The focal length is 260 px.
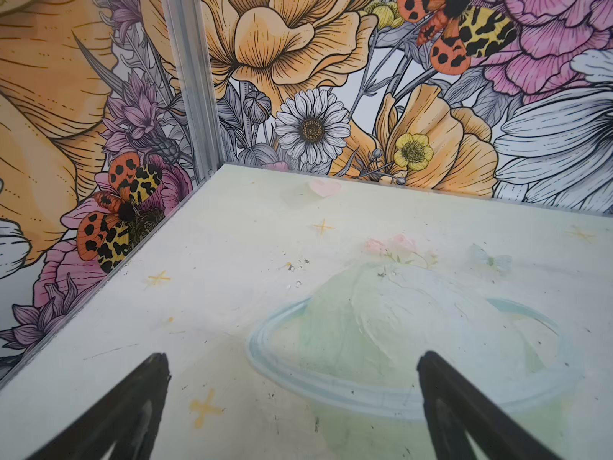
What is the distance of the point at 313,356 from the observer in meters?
0.21

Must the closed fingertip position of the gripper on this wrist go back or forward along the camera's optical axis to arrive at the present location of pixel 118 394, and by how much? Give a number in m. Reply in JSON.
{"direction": "back", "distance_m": 0.025}

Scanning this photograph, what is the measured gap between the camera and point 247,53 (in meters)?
0.39

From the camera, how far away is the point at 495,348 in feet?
0.75

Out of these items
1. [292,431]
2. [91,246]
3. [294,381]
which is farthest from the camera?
[91,246]

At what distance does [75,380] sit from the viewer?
0.19 metres

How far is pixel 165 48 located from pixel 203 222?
243 millimetres

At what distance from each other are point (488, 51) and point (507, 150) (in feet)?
0.44

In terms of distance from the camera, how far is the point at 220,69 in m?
0.41

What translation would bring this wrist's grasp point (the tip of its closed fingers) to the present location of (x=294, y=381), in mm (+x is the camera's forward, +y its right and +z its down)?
(105, -5, 60)

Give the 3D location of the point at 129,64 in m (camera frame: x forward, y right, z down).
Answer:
(0.302, -0.219, -0.190)

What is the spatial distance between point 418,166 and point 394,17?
0.663 ft

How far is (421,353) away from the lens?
222 mm

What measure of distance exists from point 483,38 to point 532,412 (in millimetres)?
372

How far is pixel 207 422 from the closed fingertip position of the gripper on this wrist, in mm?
128

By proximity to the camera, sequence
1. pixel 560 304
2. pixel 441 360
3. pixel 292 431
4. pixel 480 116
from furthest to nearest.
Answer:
1. pixel 480 116
2. pixel 560 304
3. pixel 292 431
4. pixel 441 360

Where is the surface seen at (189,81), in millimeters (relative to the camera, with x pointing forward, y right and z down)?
(399, -189, -222)

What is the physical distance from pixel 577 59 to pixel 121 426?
20.12 inches

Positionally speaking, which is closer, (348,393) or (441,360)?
(441,360)

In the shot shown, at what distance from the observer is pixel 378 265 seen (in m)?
0.29

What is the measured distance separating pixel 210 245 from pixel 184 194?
0.646 ft

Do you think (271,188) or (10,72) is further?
(271,188)

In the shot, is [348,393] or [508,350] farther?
[508,350]

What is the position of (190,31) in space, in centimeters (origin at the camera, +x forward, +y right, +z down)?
(36.8, -17.4, -27.6)

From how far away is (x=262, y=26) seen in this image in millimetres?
365

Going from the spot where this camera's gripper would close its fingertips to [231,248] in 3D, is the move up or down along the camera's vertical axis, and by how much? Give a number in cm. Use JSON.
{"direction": "up", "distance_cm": 2.8}

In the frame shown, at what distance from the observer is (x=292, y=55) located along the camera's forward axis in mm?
379
